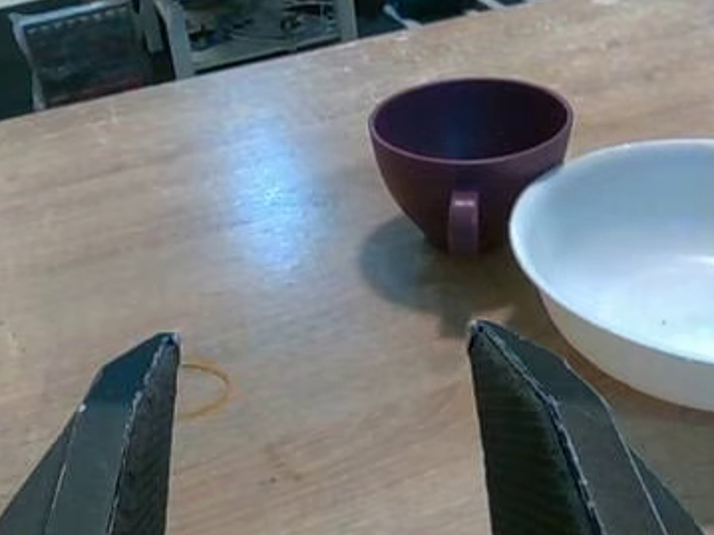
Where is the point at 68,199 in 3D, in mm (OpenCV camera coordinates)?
(-187, -44, 500)

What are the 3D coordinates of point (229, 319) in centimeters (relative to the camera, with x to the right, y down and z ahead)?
(-6.3, 2.5, 38.8)

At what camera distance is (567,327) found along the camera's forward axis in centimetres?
31.6

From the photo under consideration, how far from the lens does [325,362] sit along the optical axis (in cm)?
35.6

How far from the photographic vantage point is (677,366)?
0.281 m

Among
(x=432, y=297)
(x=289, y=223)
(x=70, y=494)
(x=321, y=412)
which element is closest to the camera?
(x=70, y=494)

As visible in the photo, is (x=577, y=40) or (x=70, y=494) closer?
(x=70, y=494)

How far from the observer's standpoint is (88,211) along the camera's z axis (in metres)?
0.486

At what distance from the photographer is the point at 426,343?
0.363 m

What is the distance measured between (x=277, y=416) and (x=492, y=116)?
20.6 cm

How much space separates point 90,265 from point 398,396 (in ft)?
0.659

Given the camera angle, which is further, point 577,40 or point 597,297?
point 577,40

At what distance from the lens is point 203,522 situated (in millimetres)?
289

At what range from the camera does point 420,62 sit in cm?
63.4

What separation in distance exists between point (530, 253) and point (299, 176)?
0.660ft

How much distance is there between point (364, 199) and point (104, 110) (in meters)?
0.263

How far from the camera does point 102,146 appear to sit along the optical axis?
1.845 feet
